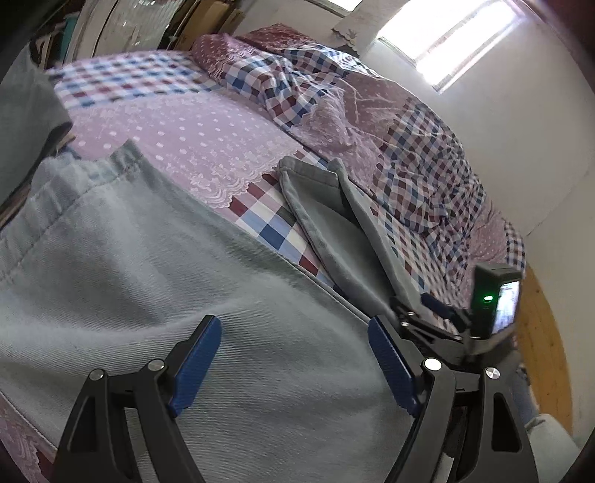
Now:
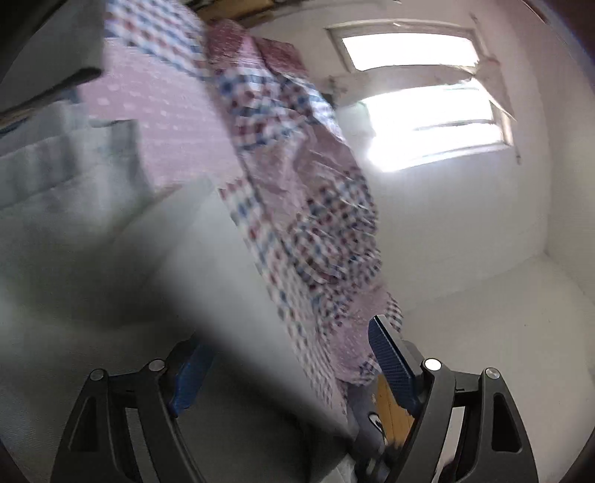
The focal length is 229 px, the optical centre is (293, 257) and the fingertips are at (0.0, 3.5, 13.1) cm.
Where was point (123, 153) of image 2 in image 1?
[131, 169]
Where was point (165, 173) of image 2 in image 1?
[201, 172]
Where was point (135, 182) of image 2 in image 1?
[155, 186]
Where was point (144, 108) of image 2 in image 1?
[158, 132]
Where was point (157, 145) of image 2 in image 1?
[183, 153]
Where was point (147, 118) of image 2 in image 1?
[164, 138]
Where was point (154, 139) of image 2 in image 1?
[179, 150]
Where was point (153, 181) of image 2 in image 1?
[187, 182]
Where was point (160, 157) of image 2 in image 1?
[191, 161]
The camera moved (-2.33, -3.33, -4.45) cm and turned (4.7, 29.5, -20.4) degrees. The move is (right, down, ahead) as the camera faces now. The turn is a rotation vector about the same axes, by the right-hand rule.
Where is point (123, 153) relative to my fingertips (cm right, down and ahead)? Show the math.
In image 1: (131, 169)
Lens distortion: large, but it mostly cancels out here
Corrected for the turn = (131, 169) rotated by (-4.7, -29.5, 20.4) degrees = (-68, 20)
Shift in x = -68 - 123 = -191 px
Pixels from centre = -68 - 293 = -361 px
Depth = (focal length * move right - pixels from centre * move ahead) / shift = (229 * (-2.33) - (-361) * (-4.45)) / (-191) = (-533.57 - 1606.45) / (-191) = -2140.02 / (-191) = 11.2 cm
Right of the camera ~ -11.6 cm
Down from the camera ~ -7.1 cm
From the fingertips = (right, down, depth) - fingertips = (-11.6, -7.1, 11.2) - (0.0, 3.5, 13.1) = (-11.6, -10.6, -1.9) cm
Between the fingers? no
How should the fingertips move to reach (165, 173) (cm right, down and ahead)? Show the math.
In image 1: (201, 172)
Lens distortion: too large to triangulate
Depth ~ 20.6 cm
Right of the camera ~ -13.7 cm
Down from the camera ~ -9.1 cm
From the fingertips = (right, down, depth) - fingertips = (-13.7, -9.1, 20.6) - (0.0, 3.5, 13.1) = (-13.7, -12.6, 7.5) cm
Between the fingers? no
